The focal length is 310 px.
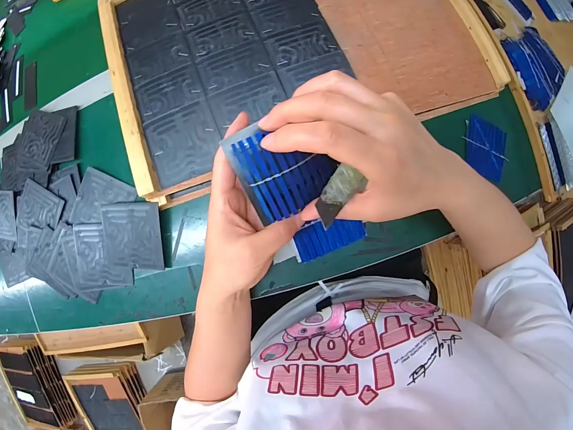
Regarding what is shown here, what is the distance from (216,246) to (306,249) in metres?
0.103

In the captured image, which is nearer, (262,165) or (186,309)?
(262,165)

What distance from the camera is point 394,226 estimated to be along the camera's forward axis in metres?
0.338

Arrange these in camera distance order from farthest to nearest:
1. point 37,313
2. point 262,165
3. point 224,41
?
point 37,313 > point 224,41 > point 262,165

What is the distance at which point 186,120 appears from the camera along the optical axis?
0.306 metres

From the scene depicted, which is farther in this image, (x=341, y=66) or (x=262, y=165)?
(x=341, y=66)

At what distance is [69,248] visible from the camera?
31.9 cm

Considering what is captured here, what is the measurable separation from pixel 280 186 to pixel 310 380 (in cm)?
19.1

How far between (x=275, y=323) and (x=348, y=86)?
372 mm

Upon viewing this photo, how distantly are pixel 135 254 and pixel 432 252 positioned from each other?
91.3 centimetres

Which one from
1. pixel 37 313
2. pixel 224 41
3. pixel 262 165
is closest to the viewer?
pixel 262 165

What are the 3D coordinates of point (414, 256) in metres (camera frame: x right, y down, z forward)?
(0.221, 0.069, 0.491)

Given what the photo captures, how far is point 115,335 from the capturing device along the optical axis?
790 millimetres

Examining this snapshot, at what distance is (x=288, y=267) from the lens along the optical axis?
0.339 m

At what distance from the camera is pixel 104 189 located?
0.327 meters

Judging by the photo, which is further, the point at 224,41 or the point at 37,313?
the point at 37,313

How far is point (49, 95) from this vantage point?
1.080ft

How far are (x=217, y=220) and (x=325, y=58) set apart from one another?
210 millimetres

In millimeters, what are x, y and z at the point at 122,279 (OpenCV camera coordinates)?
(-196, 81, 331)

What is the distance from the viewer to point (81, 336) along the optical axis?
788 millimetres

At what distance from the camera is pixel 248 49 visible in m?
0.304

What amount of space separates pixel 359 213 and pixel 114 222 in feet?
0.881

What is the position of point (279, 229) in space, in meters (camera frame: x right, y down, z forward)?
(-0.006, 0.011, 0.247)
